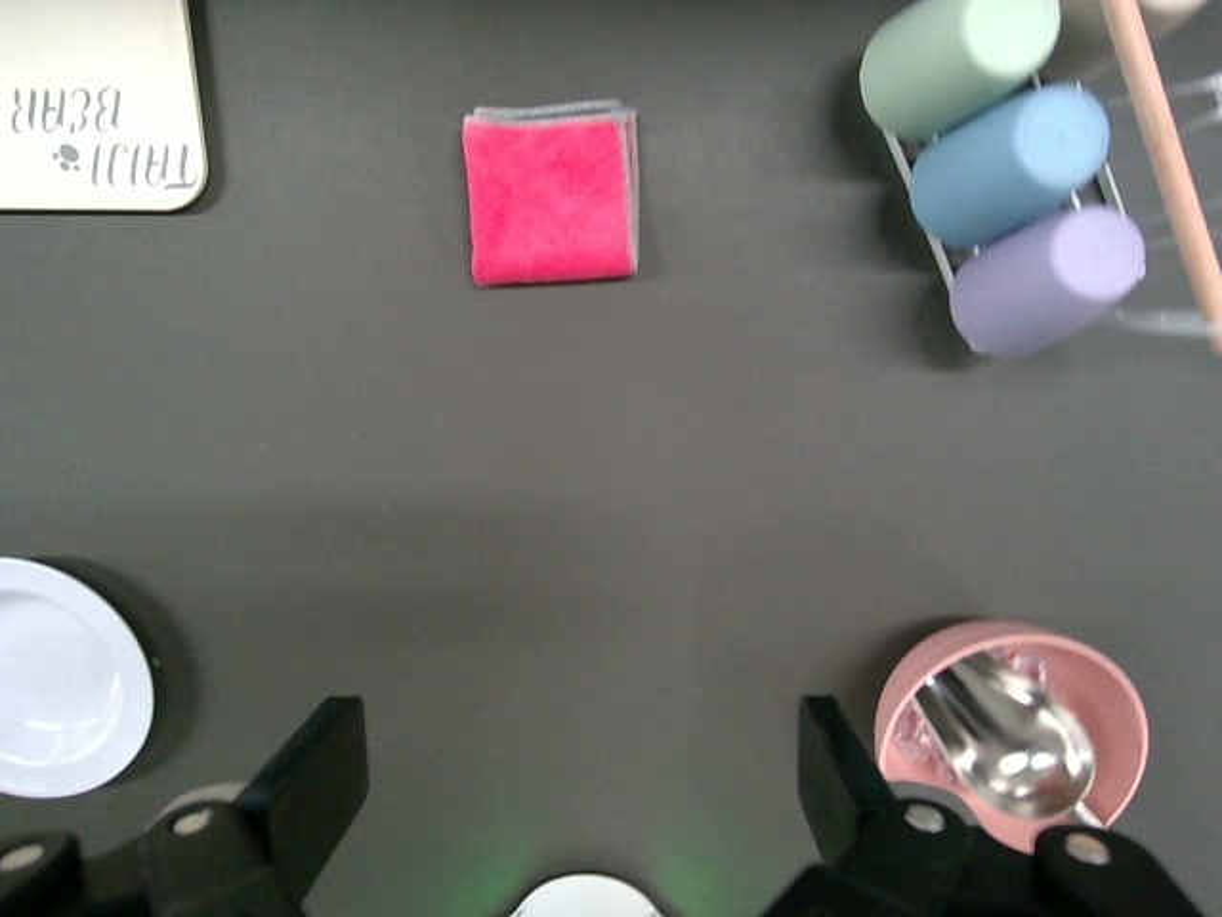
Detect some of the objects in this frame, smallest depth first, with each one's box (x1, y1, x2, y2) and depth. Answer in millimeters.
- blue cup: [911, 84, 1109, 248]; 400 mm
- green cup: [859, 0, 1062, 141]; 406 mm
- purple cup: [951, 206, 1146, 359]; 413 mm
- pink cloth: [462, 101, 638, 287]; 523 mm
- metal spoon: [916, 653, 1106, 827]; 561 mm
- pink bowl: [874, 621, 1149, 852]; 564 mm
- white plate: [0, 558, 153, 799]; 637 mm

